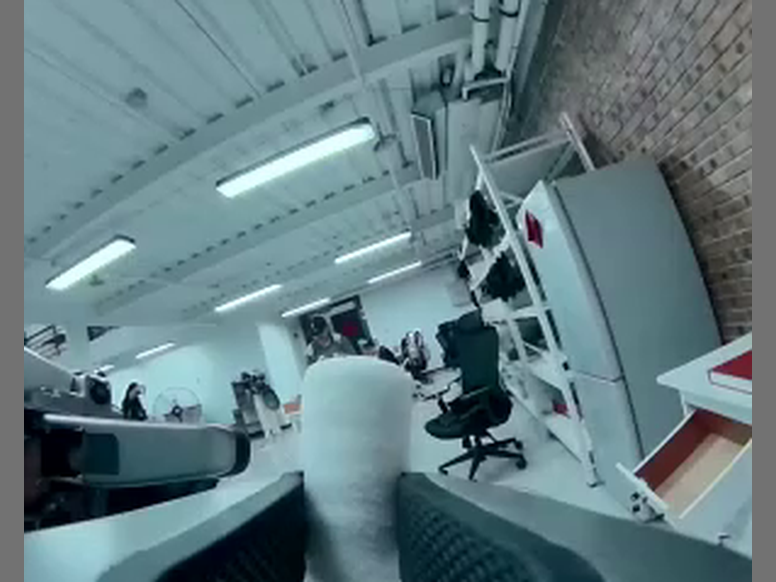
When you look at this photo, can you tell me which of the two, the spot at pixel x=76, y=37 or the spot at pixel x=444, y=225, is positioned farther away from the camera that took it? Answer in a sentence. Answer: Between the spot at pixel x=76, y=37 and the spot at pixel x=444, y=225, the more distant from the lens is the spot at pixel x=444, y=225.
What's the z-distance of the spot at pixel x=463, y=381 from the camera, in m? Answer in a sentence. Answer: Relative to the camera, the spot at pixel x=463, y=381 sits at a depth of 2.99 m.
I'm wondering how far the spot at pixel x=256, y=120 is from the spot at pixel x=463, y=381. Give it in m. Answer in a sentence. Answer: The vector from the spot at pixel x=463, y=381 to the spot at pixel x=256, y=120 has a length of 2.58 m.
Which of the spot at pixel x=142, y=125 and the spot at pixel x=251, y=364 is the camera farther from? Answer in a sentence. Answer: Given the spot at pixel x=142, y=125 and the spot at pixel x=251, y=364, the farther one from the lens is the spot at pixel x=251, y=364.
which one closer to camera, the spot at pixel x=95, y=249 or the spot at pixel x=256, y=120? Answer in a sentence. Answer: Of the spot at pixel x=95, y=249 and the spot at pixel x=256, y=120, the shallower in depth is the spot at pixel x=256, y=120.
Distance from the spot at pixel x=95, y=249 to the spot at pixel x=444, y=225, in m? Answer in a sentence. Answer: The distance separating the spot at pixel x=444, y=225 and the spot at pixel x=95, y=249 is roughly 4.00 m.
